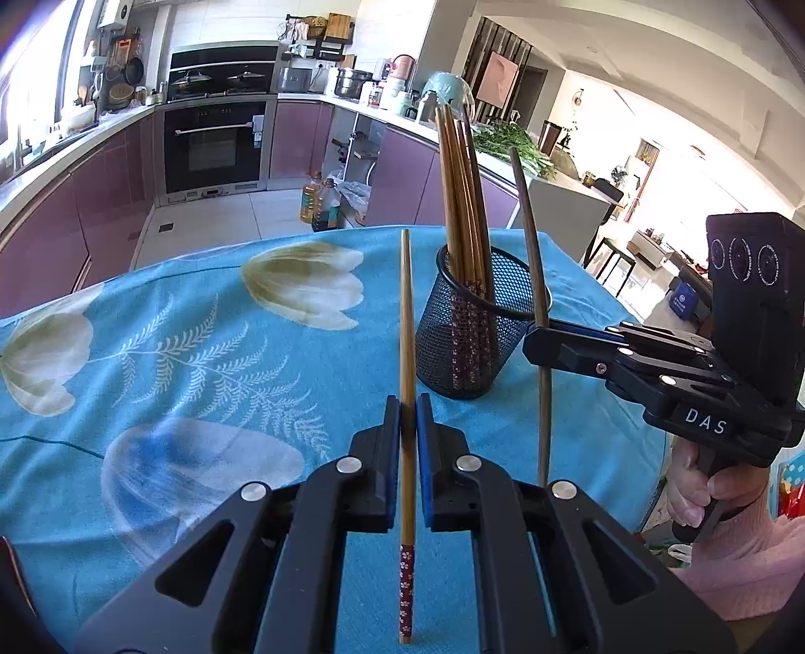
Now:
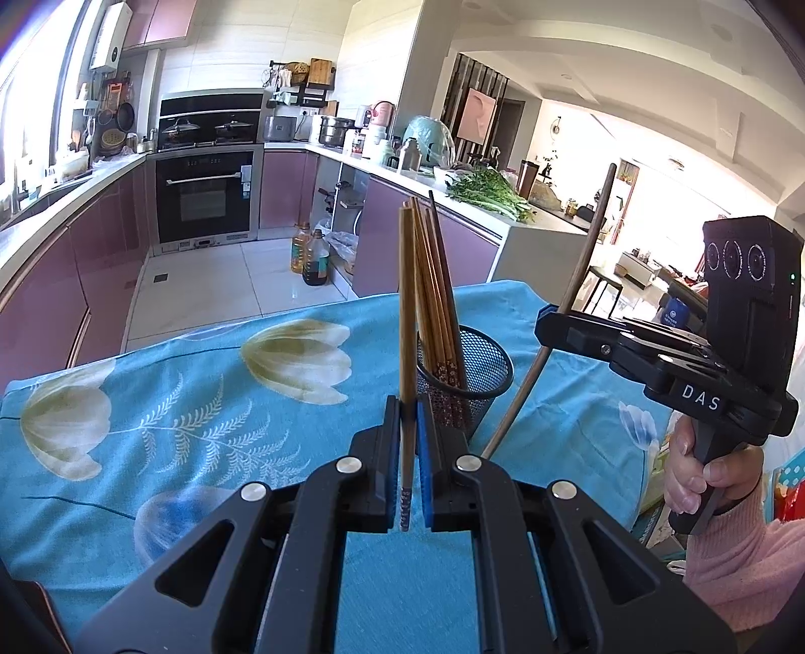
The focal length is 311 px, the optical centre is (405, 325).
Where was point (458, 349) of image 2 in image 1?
[488, 268]
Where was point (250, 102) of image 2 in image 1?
[265, 54]
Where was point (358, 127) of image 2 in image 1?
[376, 80]
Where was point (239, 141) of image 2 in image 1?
[252, 91]
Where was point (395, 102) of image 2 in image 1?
[415, 56]
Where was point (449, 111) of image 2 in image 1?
[469, 72]
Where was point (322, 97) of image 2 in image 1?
[340, 51]
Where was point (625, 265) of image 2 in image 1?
[637, 244]
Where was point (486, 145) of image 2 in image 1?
[506, 108]
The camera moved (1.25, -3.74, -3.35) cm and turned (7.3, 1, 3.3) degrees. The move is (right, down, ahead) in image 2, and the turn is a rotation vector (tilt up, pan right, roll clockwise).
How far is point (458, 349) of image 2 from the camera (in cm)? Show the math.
Same point in image 1: (488, 268)
Lens distortion: small
With the camera's turn undone = (488, 268) rotated by (-7.3, -1, -3.3) degrees = (479, 304)
Parallax in y = 304 - 349 = -45 px
Pixels from centre = 304 - 325 = -21 px
Depth = (focal length * move down - pixels from centre * move ahead) / parallax = (311 * (-3.74) - (-21) * (-3.35)) / (-45) = (-1163.14 - 70.35) / (-45) = -1233.49 / (-45) = 27.4 cm
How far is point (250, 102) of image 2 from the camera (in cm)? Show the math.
Same point in image 1: (265, 54)
Lens distortion: too large to triangulate
Estimated depth ~ 178.2 cm
